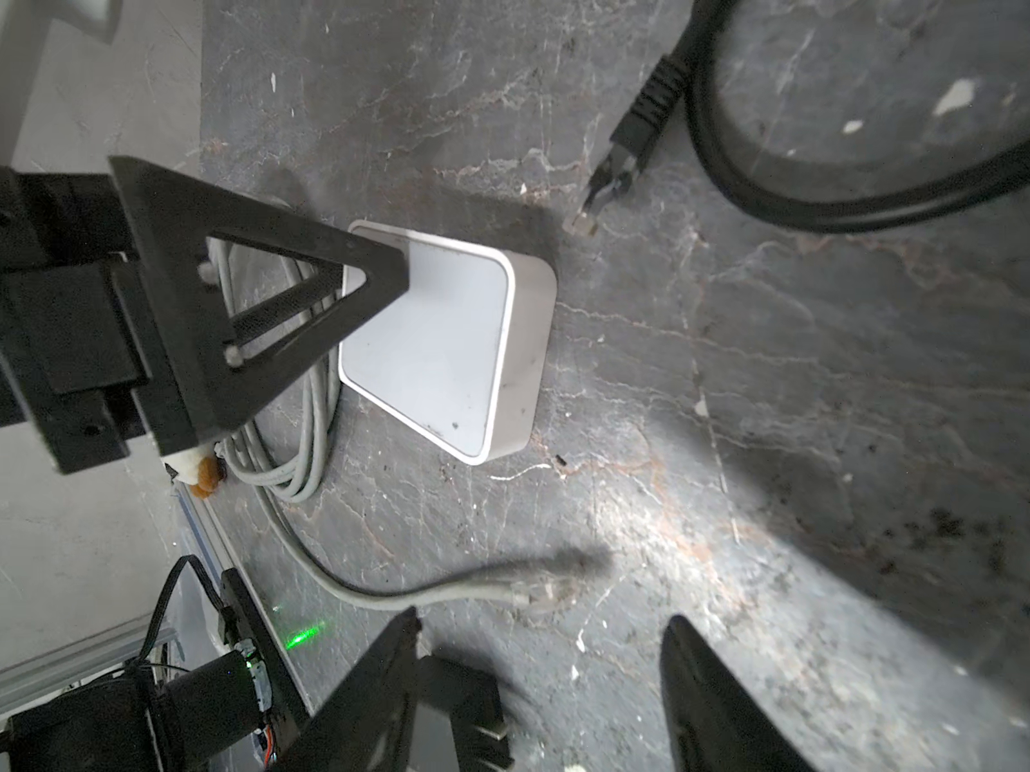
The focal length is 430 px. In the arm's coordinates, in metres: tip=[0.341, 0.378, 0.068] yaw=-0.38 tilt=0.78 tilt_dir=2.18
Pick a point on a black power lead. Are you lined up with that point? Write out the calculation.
Black power lead: pixel (689, 78)
Spot straight below the gripper: (646, 547)
Offset right in the image ≈ 0.016 m
Offset up in the image ≈ 0.121 m
Image right, in the arm's axes = (cos(yaw), sin(yaw)) = (cos(-0.38), sin(-0.38)) = (0.929, -0.371)
Image up, in the arm's axes = (-sin(yaw), cos(yaw)) = (0.371, 0.929)
Move = offset right * image right + offset up * image up = 0.016 * (0.929, -0.371) + 0.121 * (0.371, 0.929) = (0.060, 0.106) m
Target = tip + move = (0.341, 0.378) + (0.060, 0.106) = (0.401, 0.484) m
Length of the move = sqrt(0.060^2 + 0.106^2) = 0.122 m
Lined up (within 0.02 m)? 0.122 >= 0.02, so no
